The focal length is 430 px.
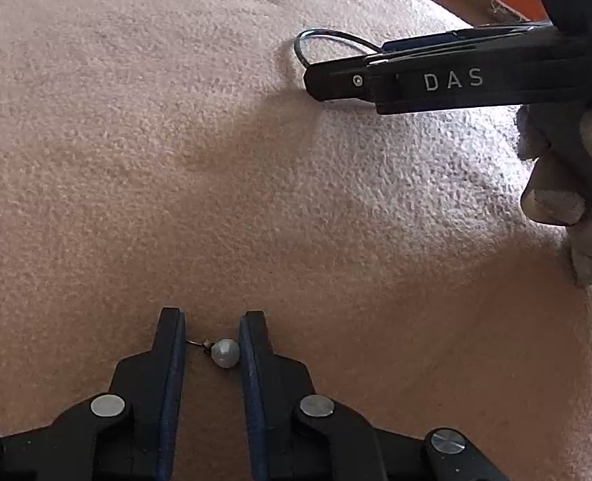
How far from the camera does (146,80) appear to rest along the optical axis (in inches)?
7.07

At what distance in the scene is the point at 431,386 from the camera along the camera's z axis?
0.135 meters

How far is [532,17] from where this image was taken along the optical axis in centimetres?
121.0

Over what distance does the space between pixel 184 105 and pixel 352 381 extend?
130mm

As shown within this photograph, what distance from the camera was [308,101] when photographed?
0.199 metres

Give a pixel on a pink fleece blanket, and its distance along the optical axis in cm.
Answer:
(39, 163), 13.8 cm

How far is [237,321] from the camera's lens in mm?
129

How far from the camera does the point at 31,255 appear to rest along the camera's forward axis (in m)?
0.119

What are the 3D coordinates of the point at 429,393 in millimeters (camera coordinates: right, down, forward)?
(46, 50, 133)

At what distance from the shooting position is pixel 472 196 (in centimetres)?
19.4

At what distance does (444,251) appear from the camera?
0.555 ft

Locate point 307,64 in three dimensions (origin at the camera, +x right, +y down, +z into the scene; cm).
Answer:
(0.8, -9.2, 21.6)

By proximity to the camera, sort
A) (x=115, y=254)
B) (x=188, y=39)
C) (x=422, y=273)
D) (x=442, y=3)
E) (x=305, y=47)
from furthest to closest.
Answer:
1. (x=442, y=3)
2. (x=305, y=47)
3. (x=188, y=39)
4. (x=422, y=273)
5. (x=115, y=254)

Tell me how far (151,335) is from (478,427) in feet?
0.371

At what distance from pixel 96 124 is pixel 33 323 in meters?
0.087

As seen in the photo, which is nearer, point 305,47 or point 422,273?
point 422,273

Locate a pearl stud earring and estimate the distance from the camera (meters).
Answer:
(225, 353), 0.117 meters

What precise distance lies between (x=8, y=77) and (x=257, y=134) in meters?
0.124

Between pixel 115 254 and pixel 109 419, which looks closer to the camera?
pixel 109 419
